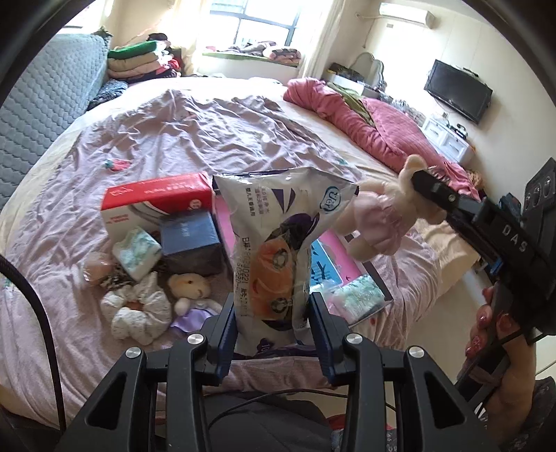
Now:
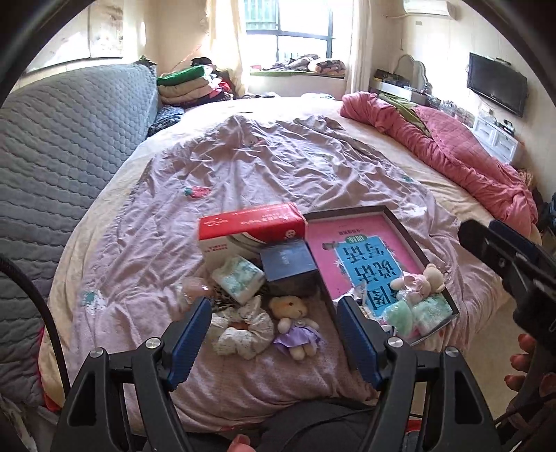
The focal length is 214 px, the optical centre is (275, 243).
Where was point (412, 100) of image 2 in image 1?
[363, 94]
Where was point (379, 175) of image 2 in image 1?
[311, 155]
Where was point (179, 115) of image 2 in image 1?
[121, 90]
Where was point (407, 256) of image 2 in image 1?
[332, 236]
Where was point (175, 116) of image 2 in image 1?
[117, 90]
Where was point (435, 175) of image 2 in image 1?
[373, 162]
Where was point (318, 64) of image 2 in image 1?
[274, 51]
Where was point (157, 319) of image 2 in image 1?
[63, 299]
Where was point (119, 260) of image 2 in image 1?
[35, 237]
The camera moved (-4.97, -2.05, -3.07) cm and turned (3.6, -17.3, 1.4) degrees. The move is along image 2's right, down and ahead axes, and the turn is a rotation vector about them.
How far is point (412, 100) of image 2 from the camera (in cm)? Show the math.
Same point in image 1: (363, 94)
Lens distortion: too large to triangulate
Depth by eye ≈ 175.9 cm
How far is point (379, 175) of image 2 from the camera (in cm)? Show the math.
Same point in image 1: (311, 155)
Lens distortion: too large to triangulate
Depth by eye ≈ 60.0 cm
